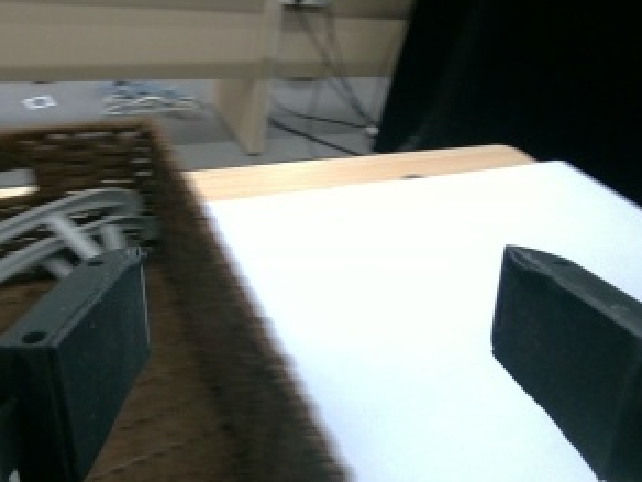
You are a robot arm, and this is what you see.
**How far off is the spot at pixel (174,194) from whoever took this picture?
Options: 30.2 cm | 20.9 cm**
30.2 cm

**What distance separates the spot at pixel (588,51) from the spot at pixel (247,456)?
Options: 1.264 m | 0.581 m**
1.264 m

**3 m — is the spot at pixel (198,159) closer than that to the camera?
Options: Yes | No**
Yes

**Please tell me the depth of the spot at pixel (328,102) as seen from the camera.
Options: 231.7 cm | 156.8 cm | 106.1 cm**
231.7 cm

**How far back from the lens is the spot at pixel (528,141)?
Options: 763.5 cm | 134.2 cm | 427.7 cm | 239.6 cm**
134.2 cm

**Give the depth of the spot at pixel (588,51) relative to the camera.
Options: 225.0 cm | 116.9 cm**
116.9 cm

